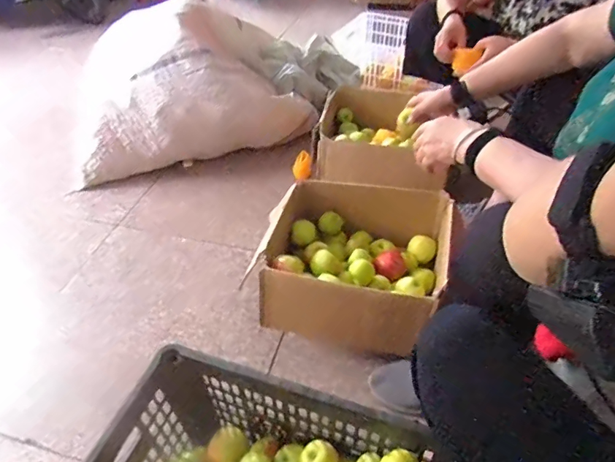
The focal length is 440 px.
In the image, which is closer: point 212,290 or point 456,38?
point 212,290

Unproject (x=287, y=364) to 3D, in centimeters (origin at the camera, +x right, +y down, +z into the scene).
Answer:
(-4.4, 29.5, 97.2)

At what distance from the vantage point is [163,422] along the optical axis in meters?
0.705

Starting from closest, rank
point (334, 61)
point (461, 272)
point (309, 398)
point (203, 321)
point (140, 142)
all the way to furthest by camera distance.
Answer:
point (309, 398) → point (461, 272) → point (203, 321) → point (140, 142) → point (334, 61)

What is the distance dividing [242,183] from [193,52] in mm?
429

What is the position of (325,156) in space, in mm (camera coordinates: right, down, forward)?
(54, -227, 1333)

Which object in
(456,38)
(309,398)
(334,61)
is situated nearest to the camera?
(309,398)

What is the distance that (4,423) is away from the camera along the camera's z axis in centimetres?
90.7

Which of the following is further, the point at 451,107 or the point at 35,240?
the point at 35,240

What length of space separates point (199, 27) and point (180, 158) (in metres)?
0.412

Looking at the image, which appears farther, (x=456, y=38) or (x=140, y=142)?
(x=140, y=142)

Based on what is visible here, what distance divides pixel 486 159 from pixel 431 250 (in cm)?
55.3

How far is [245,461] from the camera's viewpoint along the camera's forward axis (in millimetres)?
667

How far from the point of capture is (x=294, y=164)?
1.481 m

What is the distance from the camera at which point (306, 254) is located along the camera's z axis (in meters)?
1.089

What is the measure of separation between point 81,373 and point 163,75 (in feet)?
2.992

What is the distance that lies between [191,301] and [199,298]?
0.066 ft

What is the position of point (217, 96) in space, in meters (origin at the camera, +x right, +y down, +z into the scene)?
(-0.282, -0.419, 1.373)

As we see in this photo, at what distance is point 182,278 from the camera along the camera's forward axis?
102.9 cm

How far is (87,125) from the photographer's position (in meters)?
1.429

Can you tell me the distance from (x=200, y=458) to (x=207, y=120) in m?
1.010

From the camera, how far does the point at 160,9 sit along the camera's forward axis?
4.965ft

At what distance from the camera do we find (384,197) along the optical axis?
1.131m
